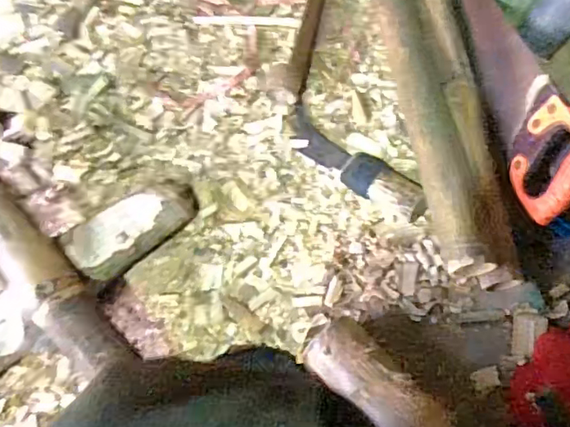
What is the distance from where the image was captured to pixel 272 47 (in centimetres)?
81.4

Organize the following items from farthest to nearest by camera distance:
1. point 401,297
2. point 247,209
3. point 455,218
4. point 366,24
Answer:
point 366,24 > point 247,209 > point 401,297 > point 455,218

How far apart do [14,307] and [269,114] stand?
37.4 cm

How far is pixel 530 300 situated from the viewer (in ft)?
1.974

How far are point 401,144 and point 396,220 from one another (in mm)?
110

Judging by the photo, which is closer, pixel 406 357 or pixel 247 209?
pixel 406 357

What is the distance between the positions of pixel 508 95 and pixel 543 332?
295mm

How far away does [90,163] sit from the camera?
0.774 m

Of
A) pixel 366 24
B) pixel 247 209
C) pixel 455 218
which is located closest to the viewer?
pixel 455 218

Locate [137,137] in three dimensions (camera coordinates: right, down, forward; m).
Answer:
(-0.197, -0.106, 0.776)

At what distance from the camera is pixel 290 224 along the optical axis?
27.39 inches

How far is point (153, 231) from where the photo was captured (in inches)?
26.77

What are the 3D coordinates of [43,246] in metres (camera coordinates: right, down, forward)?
(-0.262, 0.035, 0.656)

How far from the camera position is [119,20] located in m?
0.860

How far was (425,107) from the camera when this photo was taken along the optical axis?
2.042ft

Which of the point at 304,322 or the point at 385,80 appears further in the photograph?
the point at 385,80

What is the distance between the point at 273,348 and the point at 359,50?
431 mm

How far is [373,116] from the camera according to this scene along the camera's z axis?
72.7cm

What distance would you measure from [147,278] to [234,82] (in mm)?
292

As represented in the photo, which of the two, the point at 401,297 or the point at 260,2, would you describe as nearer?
the point at 401,297

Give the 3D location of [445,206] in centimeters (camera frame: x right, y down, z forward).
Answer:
(17.8, -0.7, 58.4)

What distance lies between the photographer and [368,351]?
1.846ft

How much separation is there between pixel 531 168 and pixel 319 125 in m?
0.285
